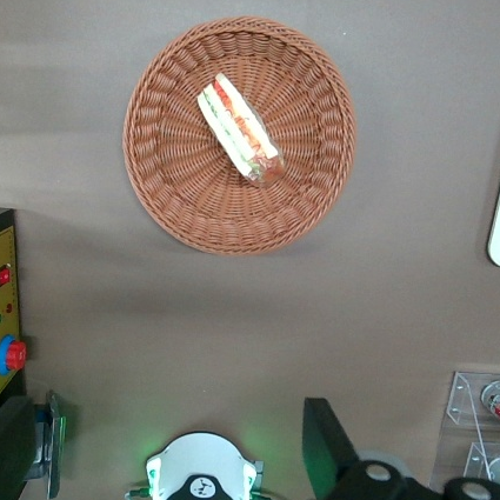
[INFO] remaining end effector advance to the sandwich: 39.6 centimetres
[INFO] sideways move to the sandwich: right: 5.1 centimetres
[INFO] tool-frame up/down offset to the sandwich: up: 13.9 centimetres
